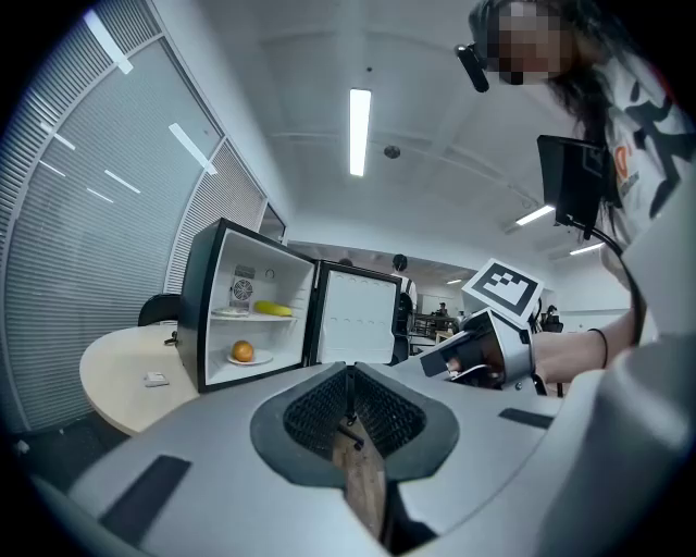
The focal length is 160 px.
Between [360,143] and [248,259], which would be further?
[360,143]

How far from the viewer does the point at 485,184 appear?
7.964 ft

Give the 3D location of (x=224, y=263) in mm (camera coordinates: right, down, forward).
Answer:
(-460, -57, 523)

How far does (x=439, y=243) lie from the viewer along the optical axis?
3085 mm

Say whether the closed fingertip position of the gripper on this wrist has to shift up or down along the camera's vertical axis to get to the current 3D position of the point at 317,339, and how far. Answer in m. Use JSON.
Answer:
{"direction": "down", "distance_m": 0.189}

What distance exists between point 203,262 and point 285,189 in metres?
2.858

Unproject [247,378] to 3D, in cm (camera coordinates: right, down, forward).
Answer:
(-30.7, 30.0, 40.6)

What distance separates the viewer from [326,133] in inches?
75.06

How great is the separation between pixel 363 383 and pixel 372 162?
3358mm

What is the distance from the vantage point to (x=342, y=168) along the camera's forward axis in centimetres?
280.3

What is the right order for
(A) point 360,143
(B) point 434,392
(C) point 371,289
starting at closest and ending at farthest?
(B) point 434,392
(C) point 371,289
(A) point 360,143

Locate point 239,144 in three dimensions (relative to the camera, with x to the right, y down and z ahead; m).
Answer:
(-1.221, -1.513, 1.324)

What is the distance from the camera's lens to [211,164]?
105.4 centimetres

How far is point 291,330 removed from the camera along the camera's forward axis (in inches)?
25.77

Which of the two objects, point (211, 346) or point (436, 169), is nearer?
point (211, 346)

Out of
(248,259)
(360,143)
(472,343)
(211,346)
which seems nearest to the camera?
(472,343)

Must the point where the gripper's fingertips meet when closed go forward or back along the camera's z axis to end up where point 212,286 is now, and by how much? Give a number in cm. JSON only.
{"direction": "forward", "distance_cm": 22.6}

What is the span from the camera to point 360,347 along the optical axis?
0.679 m

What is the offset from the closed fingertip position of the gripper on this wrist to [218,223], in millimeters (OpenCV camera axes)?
(-342, -196, 233)

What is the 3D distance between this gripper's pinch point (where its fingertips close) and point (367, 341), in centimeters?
62.7

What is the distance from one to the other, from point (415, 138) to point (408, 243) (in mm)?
1852

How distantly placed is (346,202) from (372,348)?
3098 millimetres

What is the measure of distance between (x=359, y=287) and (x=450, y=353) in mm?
594

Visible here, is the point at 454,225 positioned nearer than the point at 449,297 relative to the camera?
Yes

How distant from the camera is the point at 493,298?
0.387ft

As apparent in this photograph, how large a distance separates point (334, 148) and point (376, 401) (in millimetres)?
3287

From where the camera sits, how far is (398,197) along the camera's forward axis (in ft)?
10.319
